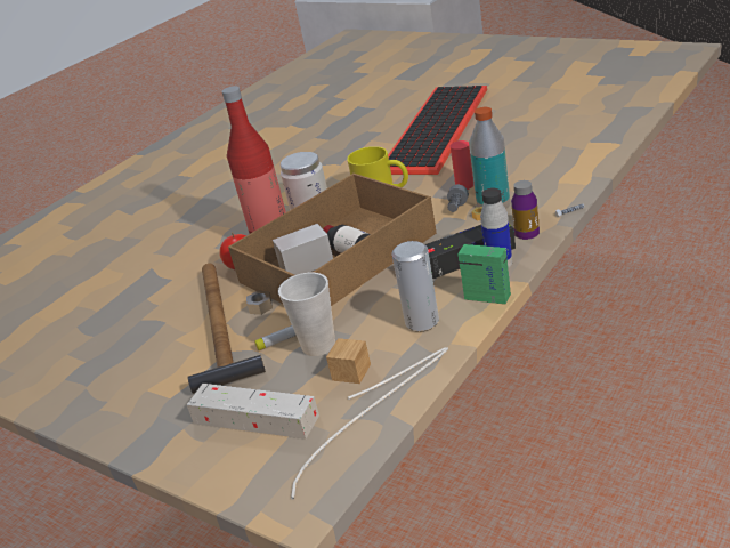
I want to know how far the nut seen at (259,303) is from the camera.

It's about 1.41 metres away.

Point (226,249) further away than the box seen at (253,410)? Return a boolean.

true

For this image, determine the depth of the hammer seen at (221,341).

It's roughly 1.33 metres from the lens.

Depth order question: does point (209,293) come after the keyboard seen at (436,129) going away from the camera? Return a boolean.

false

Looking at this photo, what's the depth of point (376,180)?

Roughly 1.59 metres from the viewpoint.

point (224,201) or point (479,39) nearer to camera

Point (224,201), I think.

